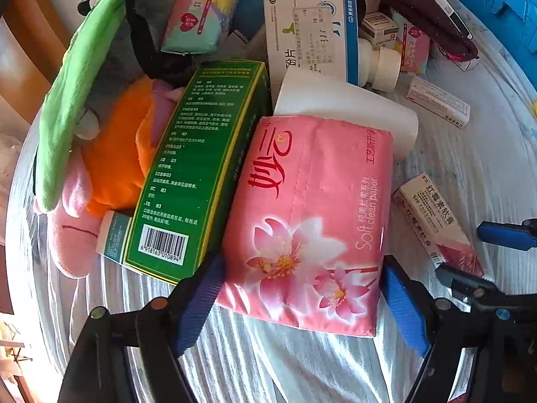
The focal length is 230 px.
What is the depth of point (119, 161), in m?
0.12
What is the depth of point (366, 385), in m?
0.10
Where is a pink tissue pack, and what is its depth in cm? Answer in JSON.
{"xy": [311, 219], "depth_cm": 10.9}
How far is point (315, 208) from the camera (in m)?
0.11
